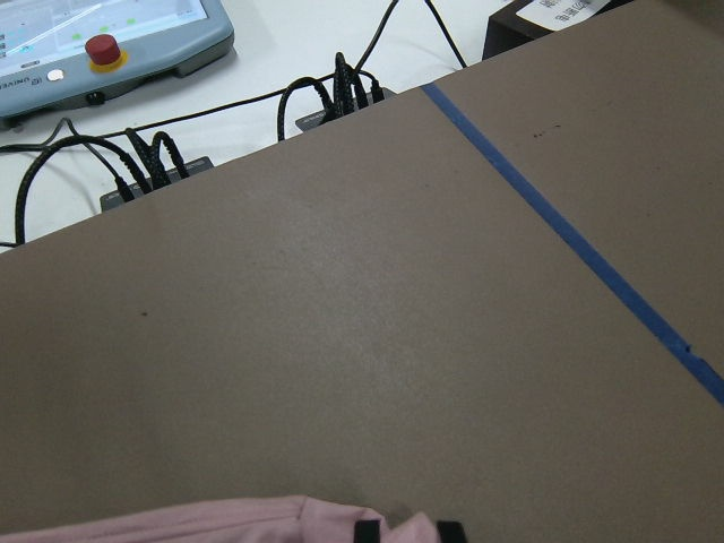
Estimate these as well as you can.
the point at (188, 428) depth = 22.9 cm
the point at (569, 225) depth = 28.5 cm
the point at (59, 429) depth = 23.1 cm
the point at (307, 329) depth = 25.5 cm
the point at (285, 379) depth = 24.1 cm
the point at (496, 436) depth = 22.4 cm
